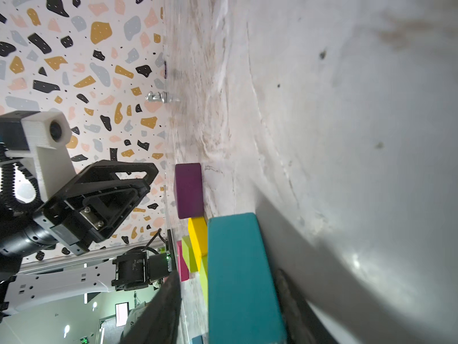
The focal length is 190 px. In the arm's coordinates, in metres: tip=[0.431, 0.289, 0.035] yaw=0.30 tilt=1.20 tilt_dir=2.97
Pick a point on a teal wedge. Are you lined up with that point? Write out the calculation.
Teal wedge: pixel (237, 252)
Spot straight below the gripper: (269, 271)
Offset right in the image ≈ 0.001 m
Offset up in the image ≈ 0.012 m
Image right, in the arm's axes = (cos(yaw), sin(yaw)) = (cos(0.30), sin(0.30)) = (0.955, 0.296)
Image up, in the arm's axes = (-sin(yaw), cos(yaw)) = (-0.296, 0.955)
Move = offset right * image right + offset up * image up = 0.001 * (0.955, 0.296) + 0.012 * (-0.296, 0.955) = (-0.003, 0.012) m
Target = tip + move = (0.431, 0.289) + (-0.003, 0.012) = (0.428, 0.301) m
Length of the move = sqrt((-0.003)^2 + 0.012^2) = 0.012 m
Lined up (within 0.02 m)? 0.012 < 0.02, so yes
